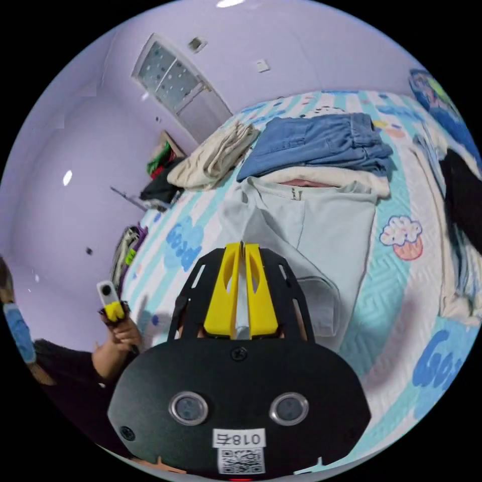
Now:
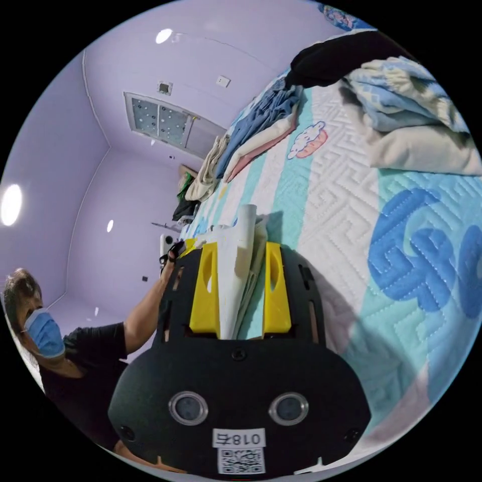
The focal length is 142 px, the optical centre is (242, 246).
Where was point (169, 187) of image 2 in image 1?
[142, 151]
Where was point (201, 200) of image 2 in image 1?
[187, 189]
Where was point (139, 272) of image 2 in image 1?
[85, 242]
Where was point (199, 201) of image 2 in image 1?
[183, 189]
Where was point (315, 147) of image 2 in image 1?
[411, 254]
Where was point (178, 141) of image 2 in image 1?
[174, 104]
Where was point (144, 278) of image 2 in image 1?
[89, 251]
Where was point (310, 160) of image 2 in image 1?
[406, 268]
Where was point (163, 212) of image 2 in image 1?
[126, 178]
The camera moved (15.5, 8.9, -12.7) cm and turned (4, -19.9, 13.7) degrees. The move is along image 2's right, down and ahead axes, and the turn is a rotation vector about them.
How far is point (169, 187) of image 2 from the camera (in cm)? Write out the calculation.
Match in image 1: (142, 151)
Lens distortion: too large to triangulate
Depth by eye ≈ 248.4 cm
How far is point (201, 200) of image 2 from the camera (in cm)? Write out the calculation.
Match in image 1: (187, 189)
Lens distortion: too large to triangulate
Depth by eye ≈ 76.6 cm
